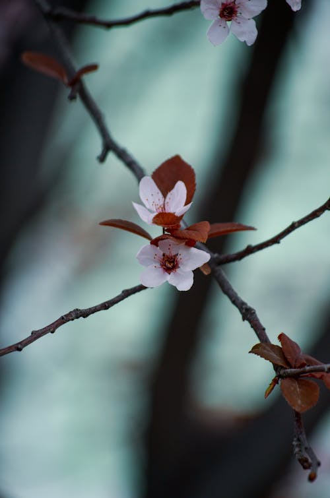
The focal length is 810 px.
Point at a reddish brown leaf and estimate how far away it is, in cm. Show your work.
Position in the image: (127, 227)
Endpoints: (101, 221), (152, 237)
Apparent span = sqrt((152 - 101)^2 + (237 - 221)^2) = 53 px
Physical span ≈ 1.9 cm
Depth = focal length * physical span / apparent span = 810 * 1.9 / 53 = 29.0 cm
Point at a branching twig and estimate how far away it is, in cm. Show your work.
Position in the image: (304, 448)
Endpoints: (294, 410), (313, 480)
Apparent span = sqrt((313 - 294)^2 + (480 - 410)^2) = 73 px
Physical span ≈ 2.3 cm
Depth = focal length * physical span / apparent span = 810 * 2.3 / 73 = 25.5 cm
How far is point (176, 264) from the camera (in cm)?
27.5
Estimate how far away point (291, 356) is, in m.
0.264
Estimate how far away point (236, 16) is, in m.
0.308
